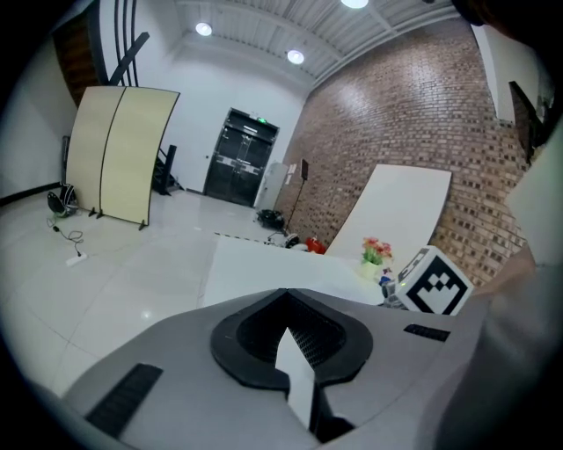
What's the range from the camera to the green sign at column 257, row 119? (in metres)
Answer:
Looks like 4.029m.
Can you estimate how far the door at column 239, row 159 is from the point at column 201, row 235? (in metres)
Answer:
Roughly 3.662m.
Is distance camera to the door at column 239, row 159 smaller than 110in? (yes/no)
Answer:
No.
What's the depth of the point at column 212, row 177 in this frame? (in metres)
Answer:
That's 4.308m.
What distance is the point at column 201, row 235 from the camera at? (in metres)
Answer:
Roughly 1.845m from the viewpoint.
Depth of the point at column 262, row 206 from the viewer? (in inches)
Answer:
It's roughly 171.1in from the lens.
